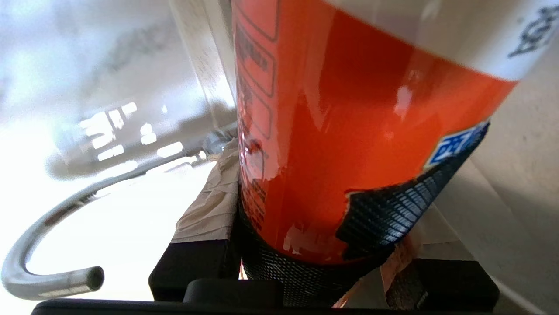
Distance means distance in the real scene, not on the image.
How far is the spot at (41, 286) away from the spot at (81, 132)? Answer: Roughly 23.2 cm
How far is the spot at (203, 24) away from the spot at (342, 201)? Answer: Roughly 43.5 cm
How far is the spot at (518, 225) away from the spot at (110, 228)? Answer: Roughly 60.0 cm
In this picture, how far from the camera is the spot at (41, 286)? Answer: Roughly 26.8 cm
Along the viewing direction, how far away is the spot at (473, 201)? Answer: Roughly 38.3 cm
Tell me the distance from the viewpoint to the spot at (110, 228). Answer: Roughly 49.2 cm
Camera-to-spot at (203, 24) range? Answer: Roughly 42.2 cm
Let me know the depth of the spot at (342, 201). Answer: Roughly 6.5 cm
